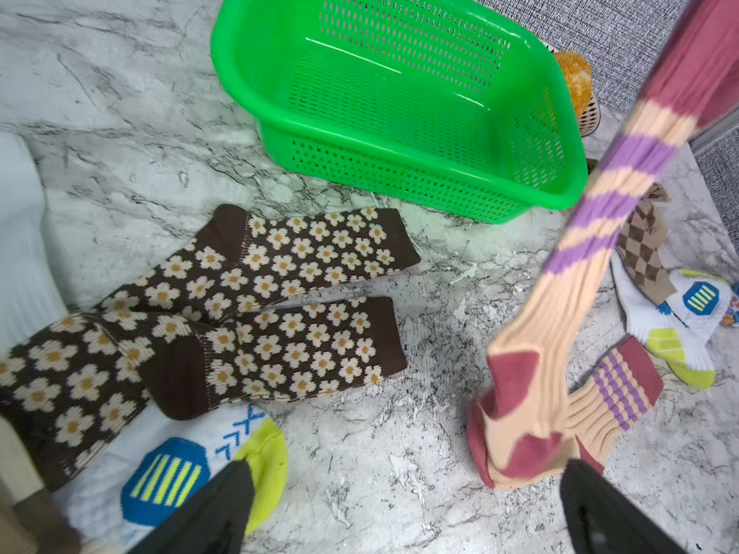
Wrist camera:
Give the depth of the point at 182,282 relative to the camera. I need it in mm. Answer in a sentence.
Looking through the camera, the point at 182,282 is about 282 mm away.
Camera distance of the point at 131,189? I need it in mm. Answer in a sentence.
Relative to the camera, the point at 131,189 sits at a depth of 303 mm.
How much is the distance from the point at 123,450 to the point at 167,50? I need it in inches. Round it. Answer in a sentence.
The distance from the point at 123,450 to the point at 167,50 is 14 in.
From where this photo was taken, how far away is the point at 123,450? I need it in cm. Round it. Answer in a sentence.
The point at 123,450 has a depth from the camera of 22 cm.
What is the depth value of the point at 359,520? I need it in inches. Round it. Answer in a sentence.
In camera coordinates, the point at 359,520 has a depth of 10 in.
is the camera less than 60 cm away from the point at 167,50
Yes
